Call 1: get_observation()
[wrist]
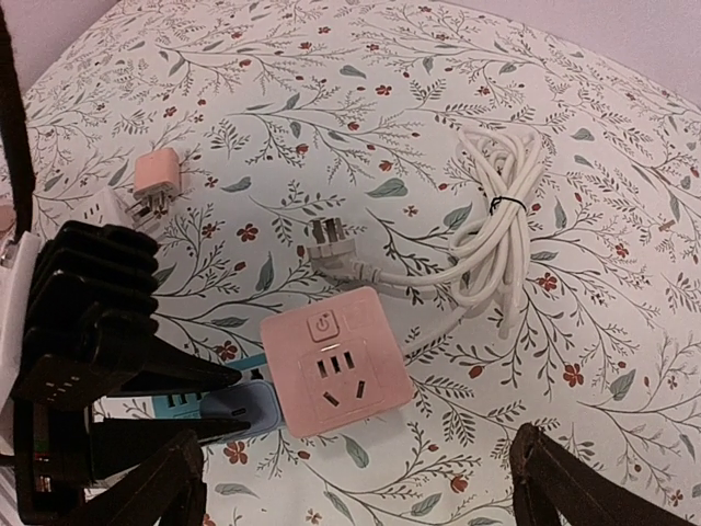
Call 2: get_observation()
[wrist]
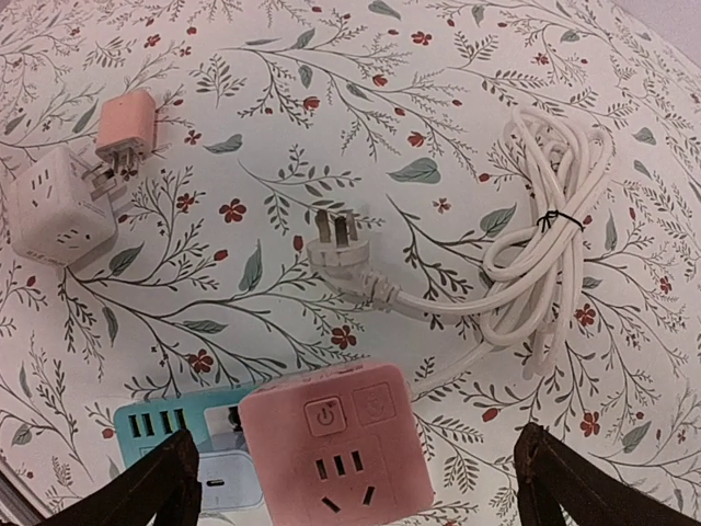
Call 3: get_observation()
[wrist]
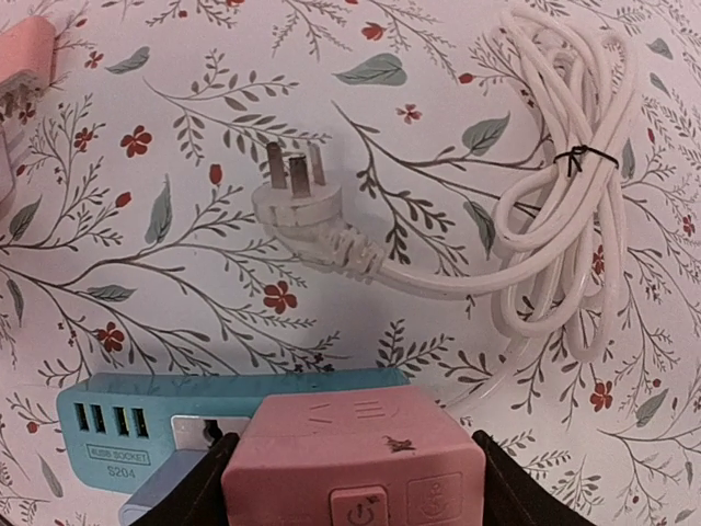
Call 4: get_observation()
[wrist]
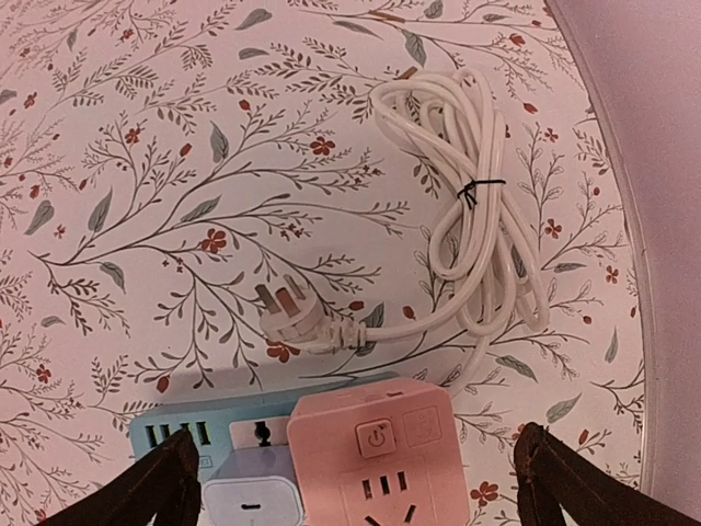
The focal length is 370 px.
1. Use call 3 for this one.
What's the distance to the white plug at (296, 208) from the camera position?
14.9 cm
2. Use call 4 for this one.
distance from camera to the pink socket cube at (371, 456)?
11.5 cm
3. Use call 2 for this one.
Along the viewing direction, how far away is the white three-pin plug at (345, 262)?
19.2 cm
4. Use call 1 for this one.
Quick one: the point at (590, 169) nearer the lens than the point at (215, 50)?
yes
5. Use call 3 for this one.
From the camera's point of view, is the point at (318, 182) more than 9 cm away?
yes
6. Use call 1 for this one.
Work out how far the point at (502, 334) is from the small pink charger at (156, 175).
31.1 cm
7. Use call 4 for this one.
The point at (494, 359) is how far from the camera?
21.5 cm
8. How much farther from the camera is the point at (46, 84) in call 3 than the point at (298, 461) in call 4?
3.6 cm
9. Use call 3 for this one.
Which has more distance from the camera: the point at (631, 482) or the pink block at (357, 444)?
the point at (631, 482)
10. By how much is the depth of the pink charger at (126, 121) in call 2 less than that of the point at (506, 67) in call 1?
15.6 cm
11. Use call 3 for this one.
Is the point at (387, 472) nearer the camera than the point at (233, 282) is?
yes
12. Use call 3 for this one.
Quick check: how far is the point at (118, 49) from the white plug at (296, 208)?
14.3 cm
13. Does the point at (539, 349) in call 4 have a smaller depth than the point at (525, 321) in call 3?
no
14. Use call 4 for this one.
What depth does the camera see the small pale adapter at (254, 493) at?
12.7 cm
